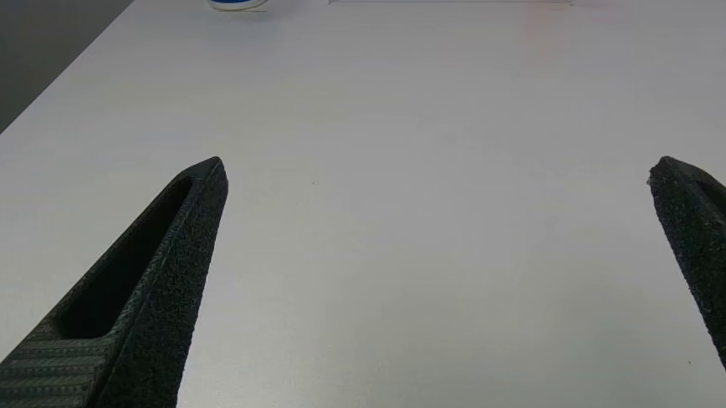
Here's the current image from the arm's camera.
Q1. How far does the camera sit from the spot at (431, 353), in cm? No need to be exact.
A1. 23 centimetres

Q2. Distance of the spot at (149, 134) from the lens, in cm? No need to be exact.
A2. 37 centimetres

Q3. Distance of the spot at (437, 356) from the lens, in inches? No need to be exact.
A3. 9 inches

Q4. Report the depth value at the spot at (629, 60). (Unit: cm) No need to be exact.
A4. 42 centimetres

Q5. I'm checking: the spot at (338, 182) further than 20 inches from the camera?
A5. no

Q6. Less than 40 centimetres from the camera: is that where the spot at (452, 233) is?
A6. yes

